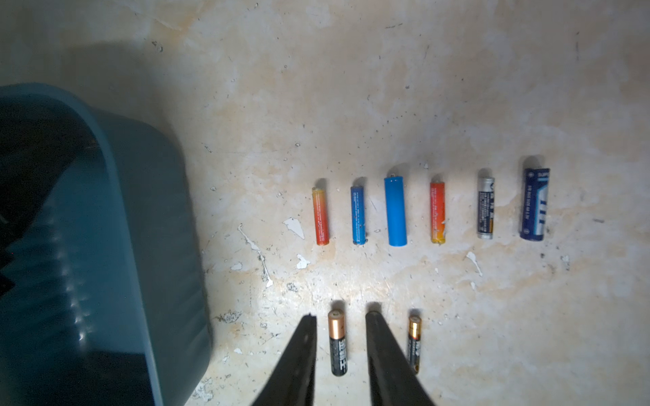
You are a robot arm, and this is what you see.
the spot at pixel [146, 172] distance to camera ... 15.0 centimetres.
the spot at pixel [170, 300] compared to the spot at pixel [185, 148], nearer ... The spot at pixel [170, 300].
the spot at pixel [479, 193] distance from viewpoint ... 16.7 centimetres.
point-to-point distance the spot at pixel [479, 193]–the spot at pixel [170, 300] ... 23.0 centimetres.
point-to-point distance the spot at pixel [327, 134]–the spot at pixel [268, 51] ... 7.5 centimetres.
